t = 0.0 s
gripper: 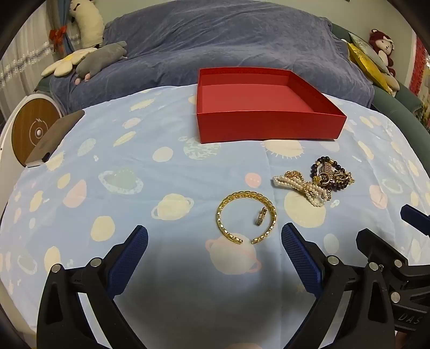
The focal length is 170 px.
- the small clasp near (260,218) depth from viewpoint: 15.2 centimeters
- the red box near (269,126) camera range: 21.5 centimeters
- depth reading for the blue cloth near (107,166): 21.0 centimeters
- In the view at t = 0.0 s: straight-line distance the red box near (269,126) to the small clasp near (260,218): 13.1 centimeters
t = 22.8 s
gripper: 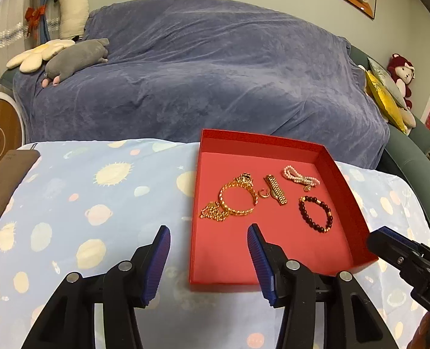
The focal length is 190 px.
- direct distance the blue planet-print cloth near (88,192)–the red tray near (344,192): 40.6 centimeters
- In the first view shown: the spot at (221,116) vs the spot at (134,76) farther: The spot at (134,76)
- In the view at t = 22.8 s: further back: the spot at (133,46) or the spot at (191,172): The spot at (133,46)
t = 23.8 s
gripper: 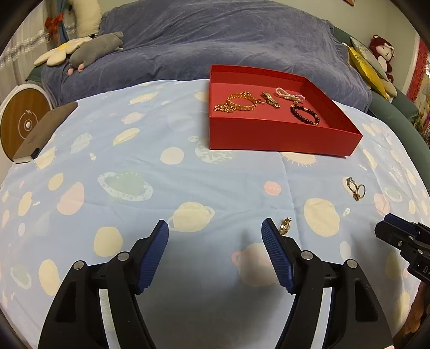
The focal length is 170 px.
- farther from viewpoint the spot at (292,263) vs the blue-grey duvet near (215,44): The blue-grey duvet near (215,44)
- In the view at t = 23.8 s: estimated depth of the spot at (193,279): 11.8 centimeters
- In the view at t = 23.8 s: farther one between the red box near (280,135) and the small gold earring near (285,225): The red box
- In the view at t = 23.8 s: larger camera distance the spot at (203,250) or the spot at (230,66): The spot at (230,66)
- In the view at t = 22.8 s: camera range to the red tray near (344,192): 25.1 centimeters
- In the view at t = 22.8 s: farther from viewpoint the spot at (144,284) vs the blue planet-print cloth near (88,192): The blue planet-print cloth near (88,192)
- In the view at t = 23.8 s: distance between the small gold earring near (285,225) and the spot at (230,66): 34.7 centimeters
